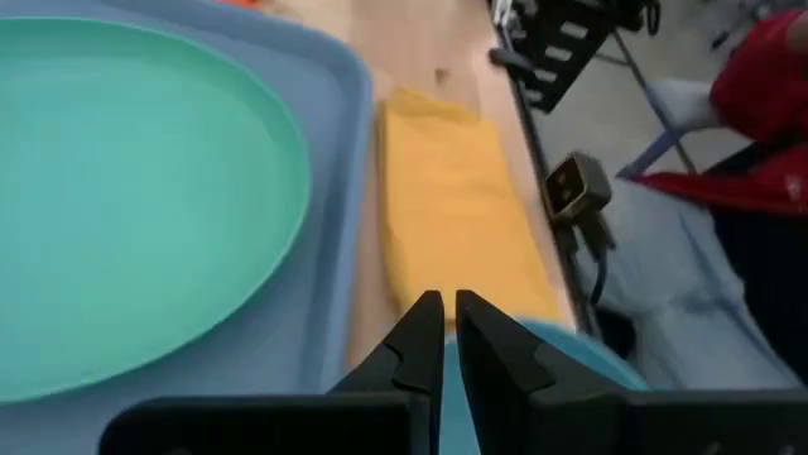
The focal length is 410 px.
Q: the napkin seen at <461, 201> less than 20 inches from the end effector fingertips
Yes or no?
A: Yes
